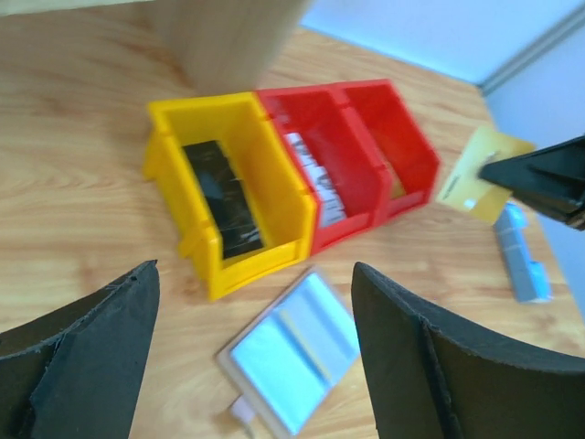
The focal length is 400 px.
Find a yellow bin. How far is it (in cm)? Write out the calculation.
Position in the image: (226, 119)
Opposite edges: (188, 98), (268, 273)
Size in pixels = sqrt((268 - 188)^2 + (273 - 98)^2) = 192 px
Real size ≈ 18.2 cm
Distance = focal length * real size / size in pixels = 400 * 18.2 / 192 = 37.9 cm
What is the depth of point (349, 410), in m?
0.400
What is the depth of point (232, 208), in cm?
42.5
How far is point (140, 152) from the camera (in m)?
0.413
